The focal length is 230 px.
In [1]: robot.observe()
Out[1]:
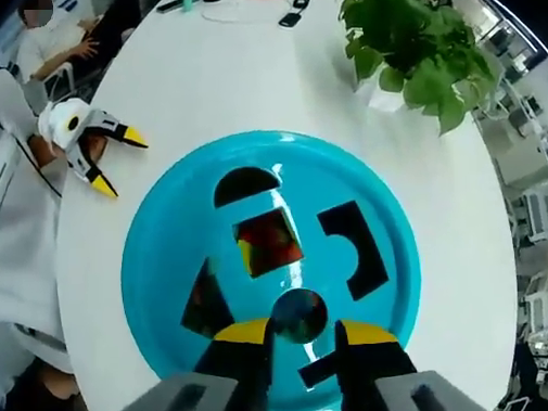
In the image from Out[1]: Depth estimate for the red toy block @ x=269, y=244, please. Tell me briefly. The depth is 5.3 inches.
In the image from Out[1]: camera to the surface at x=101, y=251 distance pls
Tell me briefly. I'd estimate 11.1 inches.
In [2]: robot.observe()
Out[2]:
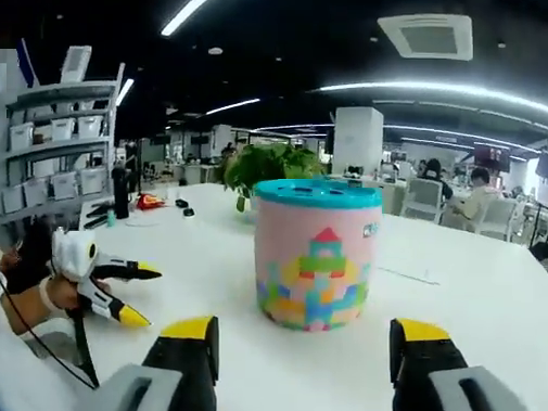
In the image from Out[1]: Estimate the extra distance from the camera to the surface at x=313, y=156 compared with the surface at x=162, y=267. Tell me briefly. 1.3 inches.
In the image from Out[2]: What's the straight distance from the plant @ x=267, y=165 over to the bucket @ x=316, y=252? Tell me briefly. My estimate is 19.2 inches.
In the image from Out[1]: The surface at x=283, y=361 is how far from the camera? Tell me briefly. The depth is 4.5 inches.
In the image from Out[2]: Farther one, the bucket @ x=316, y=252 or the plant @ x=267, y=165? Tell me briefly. My answer is the plant.
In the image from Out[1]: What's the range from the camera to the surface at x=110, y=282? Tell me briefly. It's about 10.7 inches away.
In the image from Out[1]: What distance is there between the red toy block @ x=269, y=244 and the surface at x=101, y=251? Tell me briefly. About 12.4 inches apart.
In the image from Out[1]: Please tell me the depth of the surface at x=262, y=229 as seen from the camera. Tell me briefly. I'd estimate 5.4 inches.
